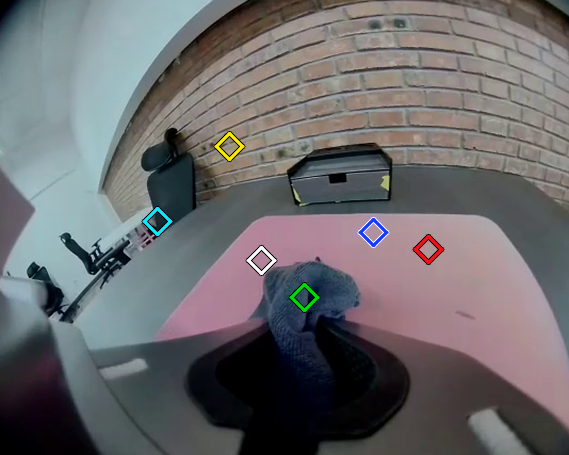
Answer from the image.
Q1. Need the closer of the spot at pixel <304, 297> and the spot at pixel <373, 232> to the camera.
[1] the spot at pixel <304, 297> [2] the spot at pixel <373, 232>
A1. 1

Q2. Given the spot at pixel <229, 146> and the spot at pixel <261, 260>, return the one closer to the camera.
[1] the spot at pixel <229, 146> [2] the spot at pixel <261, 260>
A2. 2

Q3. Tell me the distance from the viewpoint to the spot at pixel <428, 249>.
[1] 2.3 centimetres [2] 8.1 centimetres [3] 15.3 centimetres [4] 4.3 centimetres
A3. 3

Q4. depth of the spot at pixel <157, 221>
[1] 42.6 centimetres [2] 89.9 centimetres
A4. 2

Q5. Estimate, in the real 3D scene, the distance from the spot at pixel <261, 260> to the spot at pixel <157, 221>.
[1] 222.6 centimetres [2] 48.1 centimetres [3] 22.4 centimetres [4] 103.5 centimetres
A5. 4

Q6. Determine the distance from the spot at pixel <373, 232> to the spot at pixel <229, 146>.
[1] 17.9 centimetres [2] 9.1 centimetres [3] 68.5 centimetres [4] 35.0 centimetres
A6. 3

